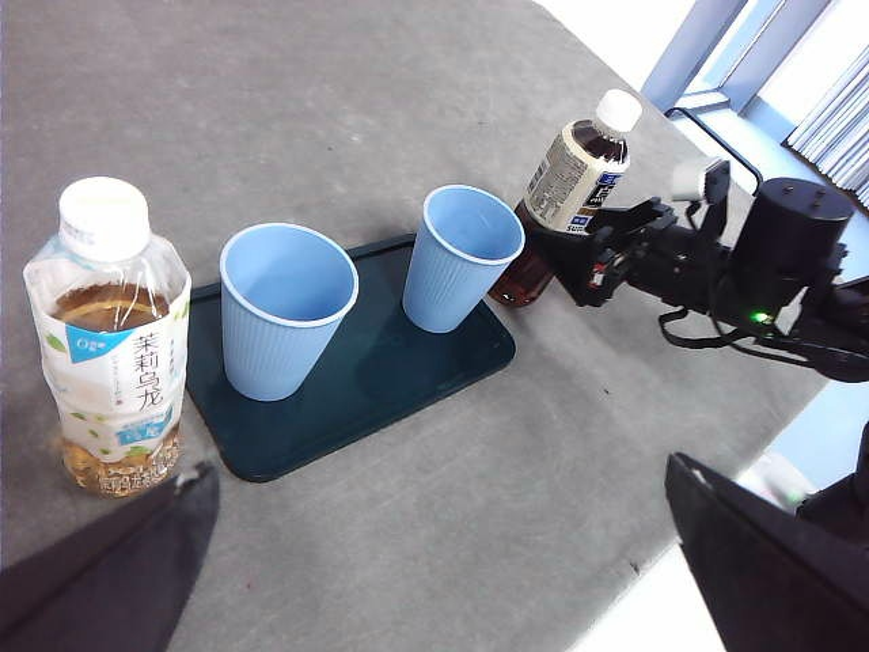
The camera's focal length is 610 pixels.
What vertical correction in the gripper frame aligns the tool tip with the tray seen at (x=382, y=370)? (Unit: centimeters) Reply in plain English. The up/down offset of the tray seen at (x=382, y=370) from the tool axis, in gripper coordinates, is 14.1 cm down.
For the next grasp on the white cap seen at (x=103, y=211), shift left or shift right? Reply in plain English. The side of the gripper that the white cap seen at (x=103, y=211) is on is the left.
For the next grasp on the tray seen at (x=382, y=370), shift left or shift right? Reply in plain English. The side of the gripper that the tray seen at (x=382, y=370) is on is the left.
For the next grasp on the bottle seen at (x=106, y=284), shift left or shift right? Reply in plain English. The side of the gripper that the bottle seen at (x=106, y=284) is on is the left.
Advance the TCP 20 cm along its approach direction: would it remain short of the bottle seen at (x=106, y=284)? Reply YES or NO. NO.
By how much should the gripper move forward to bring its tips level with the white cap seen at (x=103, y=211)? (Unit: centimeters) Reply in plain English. The along-axis distance from the fingertips to the white cap seen at (x=103, y=211) works out to 13.5 cm.
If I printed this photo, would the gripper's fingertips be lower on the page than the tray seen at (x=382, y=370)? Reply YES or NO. YES.
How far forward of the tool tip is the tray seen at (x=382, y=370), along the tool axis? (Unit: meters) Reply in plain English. The remaining forward travel before the fingers are even with the tray seen at (x=382, y=370) is 0.360 m.
